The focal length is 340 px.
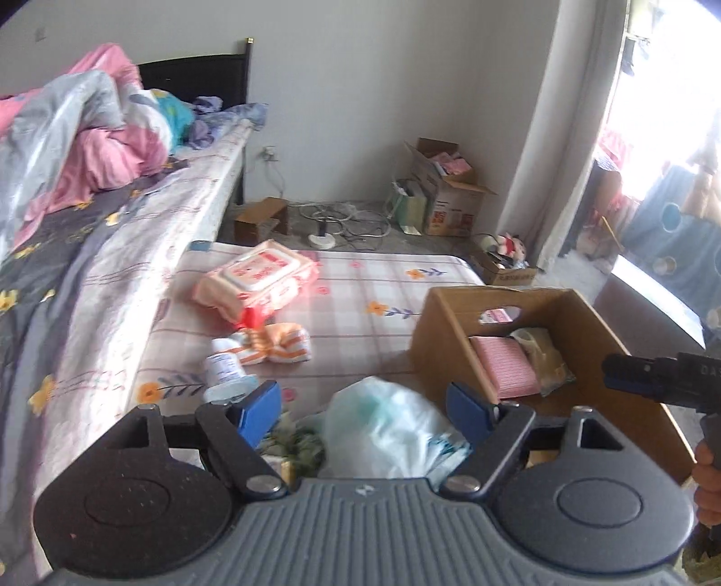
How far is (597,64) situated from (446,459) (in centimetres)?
188.6

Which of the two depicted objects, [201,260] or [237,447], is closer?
[237,447]

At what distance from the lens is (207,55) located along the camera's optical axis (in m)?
1.24

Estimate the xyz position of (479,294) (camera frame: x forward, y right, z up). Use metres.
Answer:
(0.452, 0.161, 0.018)

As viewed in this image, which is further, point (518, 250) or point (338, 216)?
point (338, 216)

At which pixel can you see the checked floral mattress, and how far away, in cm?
[361,279], 61.9 cm

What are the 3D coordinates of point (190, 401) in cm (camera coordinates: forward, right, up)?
(36.1, -21.3, -11.6)

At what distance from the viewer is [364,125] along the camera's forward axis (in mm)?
1741

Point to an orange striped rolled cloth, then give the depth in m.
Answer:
(276, 345), 0.420 m

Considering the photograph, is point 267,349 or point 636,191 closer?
point 267,349

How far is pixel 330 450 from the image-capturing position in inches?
10.85

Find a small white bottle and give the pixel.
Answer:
(223, 368)

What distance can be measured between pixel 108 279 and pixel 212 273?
0.20 m

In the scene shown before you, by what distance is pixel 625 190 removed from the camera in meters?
1.95

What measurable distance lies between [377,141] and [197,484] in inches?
80.23

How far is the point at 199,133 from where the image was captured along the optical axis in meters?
1.09

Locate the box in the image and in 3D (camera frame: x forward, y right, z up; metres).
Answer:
(444, 335), at (0.390, 0.095, -0.034)

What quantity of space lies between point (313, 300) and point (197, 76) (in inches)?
62.92

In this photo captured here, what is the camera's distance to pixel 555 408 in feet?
1.45

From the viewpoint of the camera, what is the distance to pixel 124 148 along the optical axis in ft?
2.34

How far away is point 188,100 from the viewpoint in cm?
133.0
